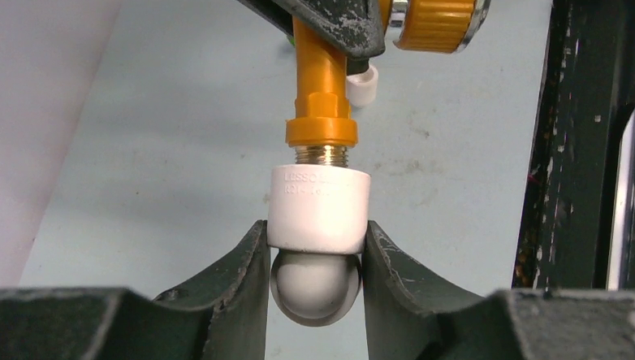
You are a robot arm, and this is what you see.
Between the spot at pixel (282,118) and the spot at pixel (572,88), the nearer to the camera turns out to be the spot at pixel (572,88).
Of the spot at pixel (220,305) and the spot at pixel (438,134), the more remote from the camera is the spot at pixel (438,134).
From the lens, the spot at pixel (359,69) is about 15.1 cm away.
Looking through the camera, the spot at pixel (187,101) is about 52.2 cm away.
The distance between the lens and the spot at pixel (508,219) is 30.8 cm.
